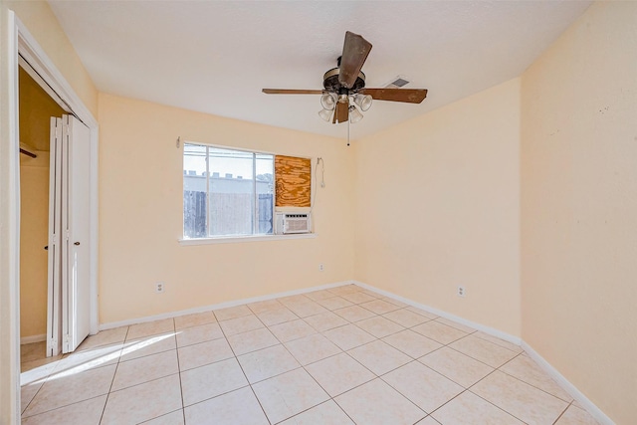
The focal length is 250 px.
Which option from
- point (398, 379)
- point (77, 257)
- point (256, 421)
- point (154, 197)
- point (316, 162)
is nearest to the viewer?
point (256, 421)

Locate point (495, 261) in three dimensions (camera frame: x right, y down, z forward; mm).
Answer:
(1766, 487, 2545)

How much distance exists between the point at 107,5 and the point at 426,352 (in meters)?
3.44

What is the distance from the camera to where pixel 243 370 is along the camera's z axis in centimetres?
200

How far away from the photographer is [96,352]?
7.39 ft

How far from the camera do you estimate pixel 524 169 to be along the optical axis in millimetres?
2305

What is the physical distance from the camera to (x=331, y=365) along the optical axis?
6.81 feet

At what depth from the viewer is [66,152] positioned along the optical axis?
2.22 meters

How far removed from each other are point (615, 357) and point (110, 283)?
409cm

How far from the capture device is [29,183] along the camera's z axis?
2.44m

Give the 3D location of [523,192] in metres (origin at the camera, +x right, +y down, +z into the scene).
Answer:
(1.86, -0.18, 2.32)

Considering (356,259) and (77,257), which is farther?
(356,259)

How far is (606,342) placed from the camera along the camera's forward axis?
149 centimetres

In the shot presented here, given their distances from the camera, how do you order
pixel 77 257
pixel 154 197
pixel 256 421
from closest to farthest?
pixel 256 421
pixel 77 257
pixel 154 197

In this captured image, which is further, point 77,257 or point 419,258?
point 419,258

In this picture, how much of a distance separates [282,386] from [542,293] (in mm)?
2165

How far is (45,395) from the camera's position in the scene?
172 centimetres

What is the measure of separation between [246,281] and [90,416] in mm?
1990

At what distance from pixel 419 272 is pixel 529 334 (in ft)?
4.06

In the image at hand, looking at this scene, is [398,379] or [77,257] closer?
[398,379]

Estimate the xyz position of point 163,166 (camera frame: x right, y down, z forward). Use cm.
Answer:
(-180, -53, 297)

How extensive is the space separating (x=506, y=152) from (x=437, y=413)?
229 cm

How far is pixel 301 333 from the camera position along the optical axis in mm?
2617
